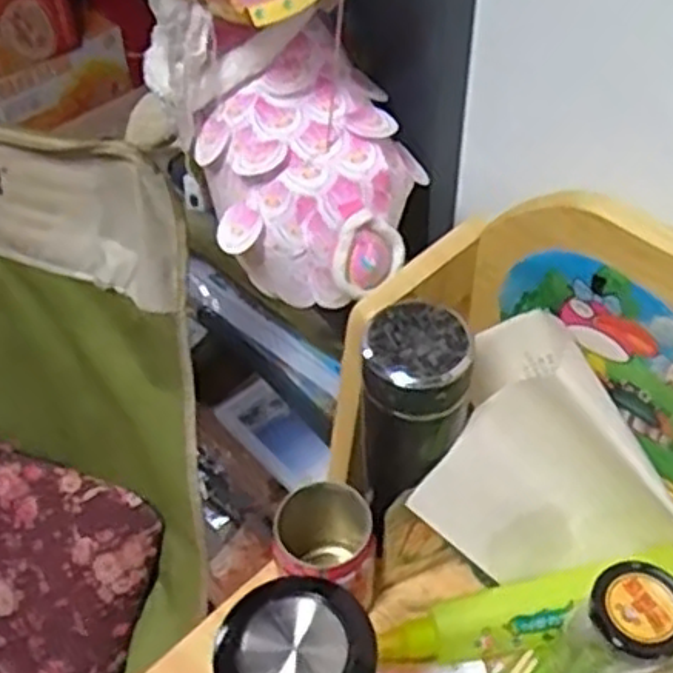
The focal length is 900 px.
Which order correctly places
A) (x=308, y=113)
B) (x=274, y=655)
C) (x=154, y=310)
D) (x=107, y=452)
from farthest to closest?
(x=107, y=452) > (x=154, y=310) > (x=308, y=113) > (x=274, y=655)

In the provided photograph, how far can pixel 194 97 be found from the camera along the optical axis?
21.50 inches

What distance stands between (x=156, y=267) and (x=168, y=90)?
0.794 ft

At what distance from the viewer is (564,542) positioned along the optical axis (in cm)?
60.6

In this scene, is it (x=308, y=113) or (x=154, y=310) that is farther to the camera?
(x=154, y=310)

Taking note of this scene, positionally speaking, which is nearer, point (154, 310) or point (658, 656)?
point (658, 656)

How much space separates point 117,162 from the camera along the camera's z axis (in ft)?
2.408

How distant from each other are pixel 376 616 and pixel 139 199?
0.375 metres

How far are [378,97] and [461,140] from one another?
0.070 m

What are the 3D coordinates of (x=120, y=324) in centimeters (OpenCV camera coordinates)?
(-19.7, -1.2, 83.1)

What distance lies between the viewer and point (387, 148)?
537mm

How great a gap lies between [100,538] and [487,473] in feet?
1.728

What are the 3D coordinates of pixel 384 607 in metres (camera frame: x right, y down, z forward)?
(0.033, 0.185, 0.625)

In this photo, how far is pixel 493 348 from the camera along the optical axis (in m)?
0.571

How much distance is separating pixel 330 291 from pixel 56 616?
60.4 cm

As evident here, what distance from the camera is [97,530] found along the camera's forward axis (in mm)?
956

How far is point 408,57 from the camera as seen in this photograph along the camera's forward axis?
0.572 meters

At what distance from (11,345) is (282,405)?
0.474m

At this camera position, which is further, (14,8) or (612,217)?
(14,8)

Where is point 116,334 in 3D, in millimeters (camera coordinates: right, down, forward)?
(-203, -2, 839)

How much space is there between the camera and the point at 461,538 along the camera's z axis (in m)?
0.587

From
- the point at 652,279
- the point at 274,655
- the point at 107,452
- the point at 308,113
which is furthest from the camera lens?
the point at 107,452

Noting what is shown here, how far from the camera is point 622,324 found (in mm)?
522
